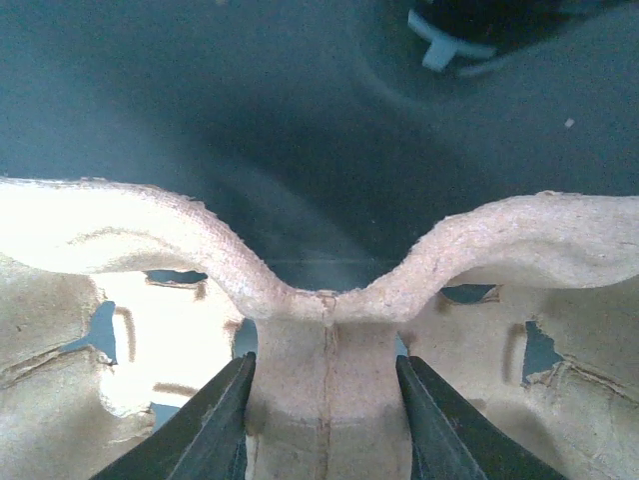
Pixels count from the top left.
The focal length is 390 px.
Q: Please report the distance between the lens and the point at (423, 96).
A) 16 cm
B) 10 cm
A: A
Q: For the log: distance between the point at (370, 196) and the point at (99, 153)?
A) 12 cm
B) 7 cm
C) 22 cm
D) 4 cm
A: A
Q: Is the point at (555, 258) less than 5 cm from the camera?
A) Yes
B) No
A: B
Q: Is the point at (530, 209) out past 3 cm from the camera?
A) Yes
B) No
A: A
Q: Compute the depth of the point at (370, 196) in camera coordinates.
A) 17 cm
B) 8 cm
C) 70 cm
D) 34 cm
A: A
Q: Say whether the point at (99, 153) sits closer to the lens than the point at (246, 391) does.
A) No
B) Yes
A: A
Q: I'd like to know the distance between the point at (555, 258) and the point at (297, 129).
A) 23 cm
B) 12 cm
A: B
